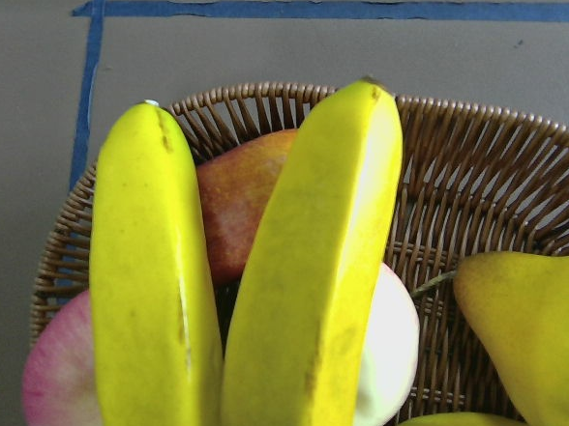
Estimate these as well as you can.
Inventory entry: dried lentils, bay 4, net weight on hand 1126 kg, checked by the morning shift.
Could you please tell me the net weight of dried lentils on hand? 1126 kg
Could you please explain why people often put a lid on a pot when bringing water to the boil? A lid keeps the heat and steam in, so the water boils sooner.
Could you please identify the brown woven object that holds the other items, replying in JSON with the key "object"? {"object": "basket"}
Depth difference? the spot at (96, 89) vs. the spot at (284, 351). About 14.3cm.
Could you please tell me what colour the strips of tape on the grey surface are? The strips of tape are blue.
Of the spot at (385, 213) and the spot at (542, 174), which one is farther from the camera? The spot at (542, 174).
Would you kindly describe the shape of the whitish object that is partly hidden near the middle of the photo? Rounded, like a ball
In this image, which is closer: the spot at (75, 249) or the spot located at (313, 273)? The spot located at (313, 273).
